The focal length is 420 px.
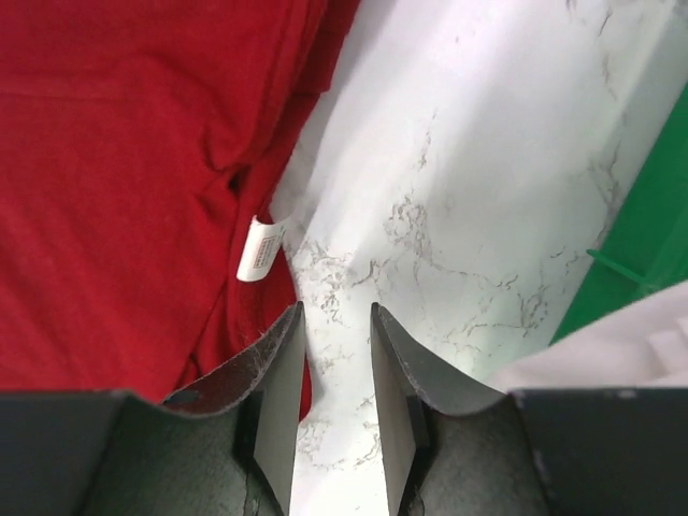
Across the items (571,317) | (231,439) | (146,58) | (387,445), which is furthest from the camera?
(571,317)

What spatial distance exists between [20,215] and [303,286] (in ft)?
0.407

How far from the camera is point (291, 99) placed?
0.475 feet

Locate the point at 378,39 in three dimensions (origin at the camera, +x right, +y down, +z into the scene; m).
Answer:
(0.013, -0.080, 0.153)

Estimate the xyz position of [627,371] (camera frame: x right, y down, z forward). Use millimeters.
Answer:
(68, 27, 100)

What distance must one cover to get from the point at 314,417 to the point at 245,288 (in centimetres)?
8.0

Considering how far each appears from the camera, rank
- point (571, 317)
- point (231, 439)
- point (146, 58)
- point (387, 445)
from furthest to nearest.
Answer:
point (571, 317) → point (146, 58) → point (387, 445) → point (231, 439)

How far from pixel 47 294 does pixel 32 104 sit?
81 millimetres

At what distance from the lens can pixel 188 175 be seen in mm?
155

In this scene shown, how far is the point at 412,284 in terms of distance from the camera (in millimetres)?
181

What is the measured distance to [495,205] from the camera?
0.553 ft

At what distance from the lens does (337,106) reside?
0.161 metres

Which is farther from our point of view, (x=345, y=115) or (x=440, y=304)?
(x=440, y=304)

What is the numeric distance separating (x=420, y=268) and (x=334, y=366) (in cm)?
6.1

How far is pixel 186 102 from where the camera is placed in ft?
0.494

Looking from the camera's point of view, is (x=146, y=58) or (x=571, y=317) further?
(x=571, y=317)

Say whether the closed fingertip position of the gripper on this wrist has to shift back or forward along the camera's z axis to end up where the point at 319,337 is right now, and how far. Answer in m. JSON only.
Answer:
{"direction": "forward", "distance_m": 0.042}

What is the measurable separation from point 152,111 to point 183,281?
0.069 metres

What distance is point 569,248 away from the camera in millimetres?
172

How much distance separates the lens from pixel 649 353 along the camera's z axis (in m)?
0.100

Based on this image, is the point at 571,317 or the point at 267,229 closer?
the point at 267,229

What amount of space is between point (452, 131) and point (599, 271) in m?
0.079

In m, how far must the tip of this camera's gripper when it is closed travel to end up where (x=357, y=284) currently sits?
0.036

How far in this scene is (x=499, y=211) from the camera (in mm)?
169

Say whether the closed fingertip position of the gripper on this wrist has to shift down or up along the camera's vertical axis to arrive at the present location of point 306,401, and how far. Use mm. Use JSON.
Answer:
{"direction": "down", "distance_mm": 47}

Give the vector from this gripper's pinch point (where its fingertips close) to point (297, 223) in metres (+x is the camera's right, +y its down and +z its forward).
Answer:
(-0.017, -0.036, 0.026)

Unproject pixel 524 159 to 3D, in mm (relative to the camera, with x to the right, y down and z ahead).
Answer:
(71, -39, 162)
